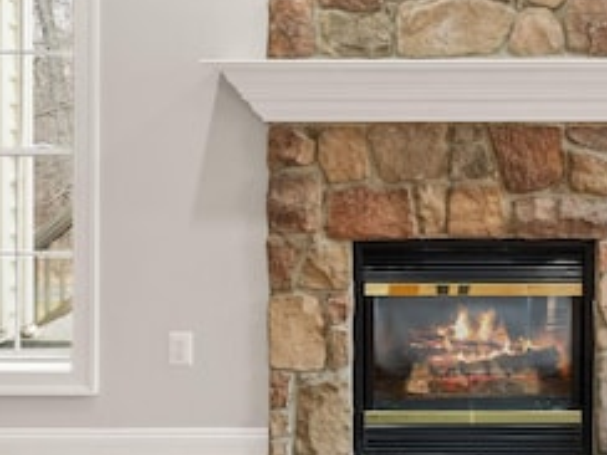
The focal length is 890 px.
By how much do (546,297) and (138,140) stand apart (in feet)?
5.16

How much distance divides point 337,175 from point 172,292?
2.41 ft

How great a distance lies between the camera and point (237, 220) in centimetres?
333

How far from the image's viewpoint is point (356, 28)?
3105 mm

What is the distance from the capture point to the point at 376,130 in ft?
10.3

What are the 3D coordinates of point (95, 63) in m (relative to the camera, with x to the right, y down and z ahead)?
(-0.72, -0.59, 3.33)

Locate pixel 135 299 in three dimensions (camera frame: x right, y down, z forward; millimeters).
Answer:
(-577, 244, 3433)

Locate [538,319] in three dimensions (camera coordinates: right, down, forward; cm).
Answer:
(86, 34, 321)

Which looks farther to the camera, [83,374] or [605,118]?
[83,374]

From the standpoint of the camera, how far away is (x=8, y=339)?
12.3ft

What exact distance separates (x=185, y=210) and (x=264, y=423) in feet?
2.69

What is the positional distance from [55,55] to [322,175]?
44.3 inches

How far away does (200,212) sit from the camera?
11.0 feet

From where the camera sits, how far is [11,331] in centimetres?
373

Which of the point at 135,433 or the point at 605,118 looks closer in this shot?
the point at 605,118

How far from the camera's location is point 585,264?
310 cm

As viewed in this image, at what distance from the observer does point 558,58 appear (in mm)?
2928

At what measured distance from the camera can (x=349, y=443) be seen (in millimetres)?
3284

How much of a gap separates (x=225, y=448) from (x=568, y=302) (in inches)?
52.6

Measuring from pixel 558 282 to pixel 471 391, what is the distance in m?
0.52
